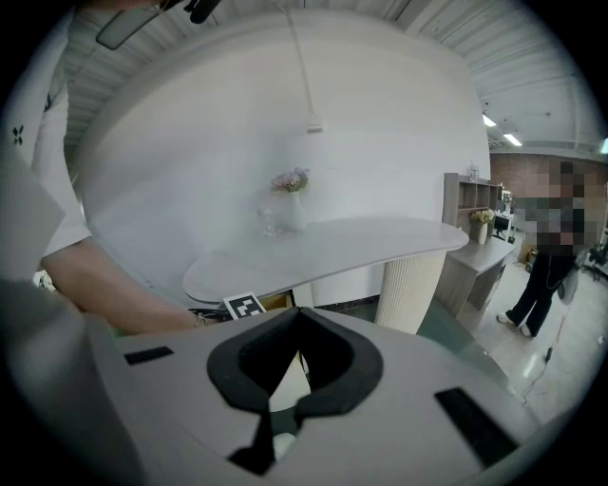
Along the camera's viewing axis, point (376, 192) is 0.82 metres out.
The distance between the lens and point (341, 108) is 0.65 metres.
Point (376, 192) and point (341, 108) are 0.55 metres apart.
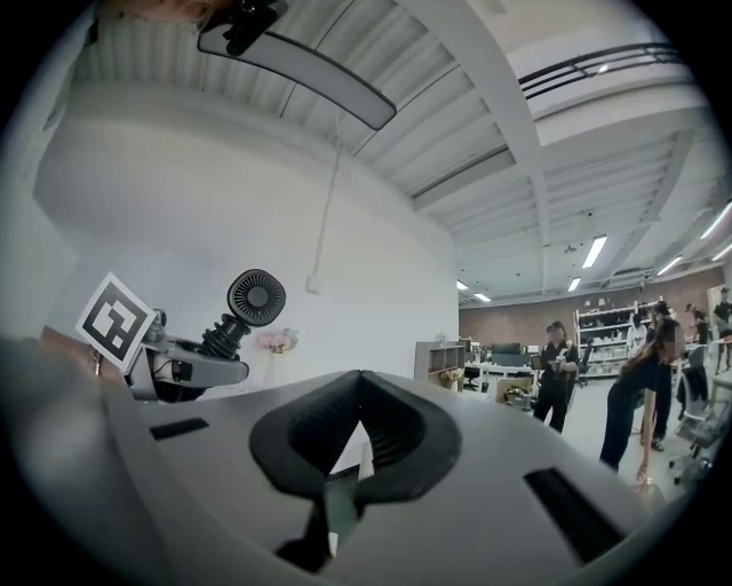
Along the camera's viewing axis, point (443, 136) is 1.05 metres out.
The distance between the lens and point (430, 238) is 1.91 metres.
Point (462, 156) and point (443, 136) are 0.27 metres apart.
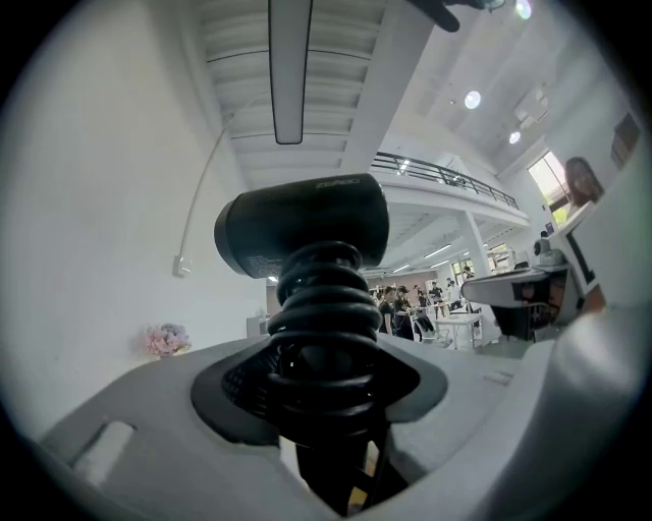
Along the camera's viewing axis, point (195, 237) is 0.72 metres out.
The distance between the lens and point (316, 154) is 1.43 metres.
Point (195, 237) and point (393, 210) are 2.40 metres apart.
